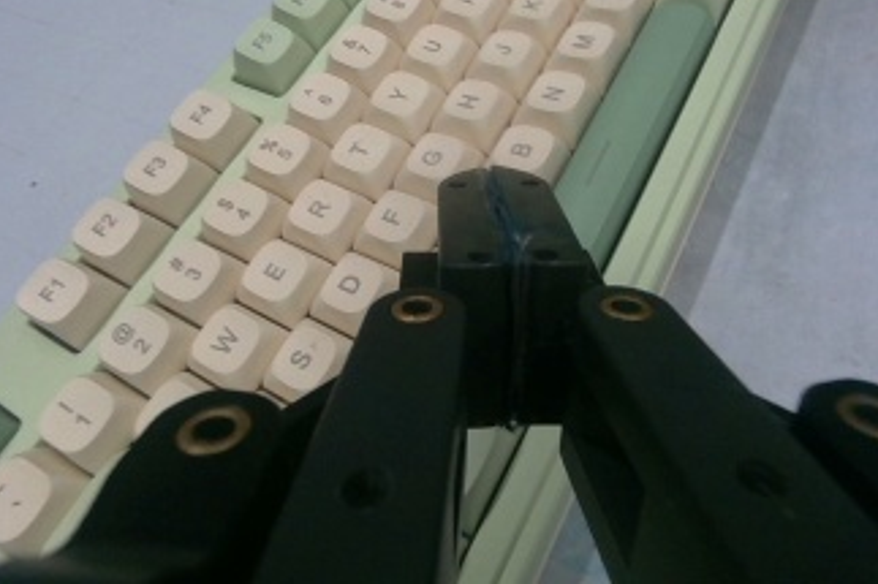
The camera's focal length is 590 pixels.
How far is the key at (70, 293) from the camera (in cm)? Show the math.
Physical size ≈ 1.6 cm
Endpoints: (48, 329), (86, 270)
Apparent size = √((86 - 48)² + (329 - 270)²) = 70 px
Distance from the camera = focal length · physical size / apparent size = 590 · 1.6 / 70 = 13.5 cm
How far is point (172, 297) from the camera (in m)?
0.134
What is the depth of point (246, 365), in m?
0.128
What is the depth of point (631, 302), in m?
0.081
